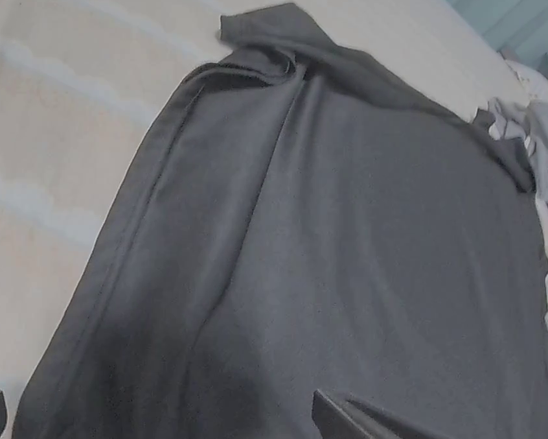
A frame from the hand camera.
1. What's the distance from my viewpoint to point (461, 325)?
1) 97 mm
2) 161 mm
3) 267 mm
3
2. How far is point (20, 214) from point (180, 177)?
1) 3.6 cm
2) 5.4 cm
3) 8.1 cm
3
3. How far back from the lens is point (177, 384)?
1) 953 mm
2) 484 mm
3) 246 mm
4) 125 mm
4
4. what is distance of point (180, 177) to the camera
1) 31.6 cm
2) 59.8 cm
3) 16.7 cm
3
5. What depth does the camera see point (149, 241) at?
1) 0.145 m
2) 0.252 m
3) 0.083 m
1
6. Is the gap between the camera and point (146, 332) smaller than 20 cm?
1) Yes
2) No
1
